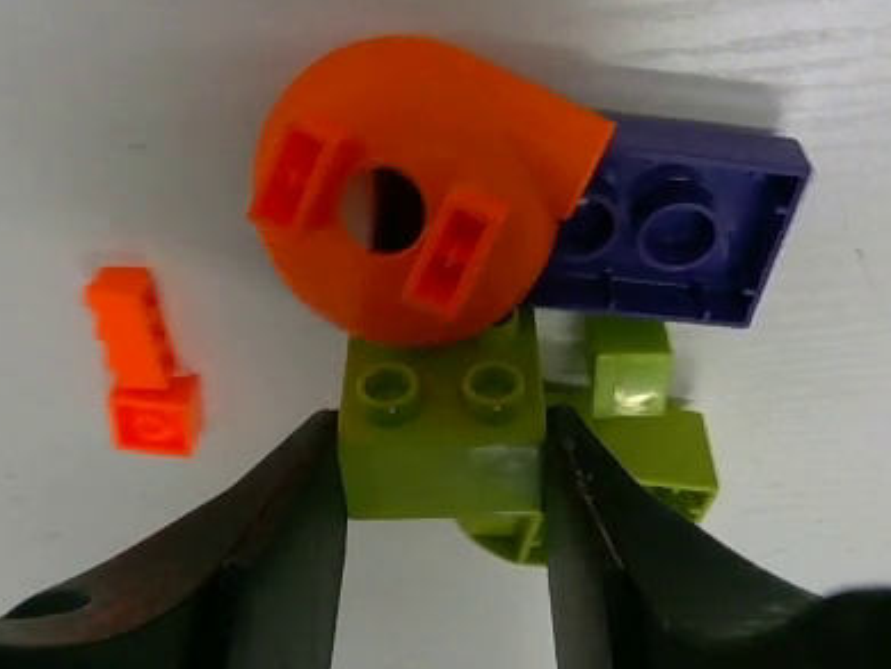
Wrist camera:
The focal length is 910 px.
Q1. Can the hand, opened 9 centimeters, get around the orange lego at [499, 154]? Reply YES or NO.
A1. YES

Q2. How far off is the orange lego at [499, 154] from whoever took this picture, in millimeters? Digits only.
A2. 122

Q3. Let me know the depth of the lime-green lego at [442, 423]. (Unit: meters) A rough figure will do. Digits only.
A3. 0.14

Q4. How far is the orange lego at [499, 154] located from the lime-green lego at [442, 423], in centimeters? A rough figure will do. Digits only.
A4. 4

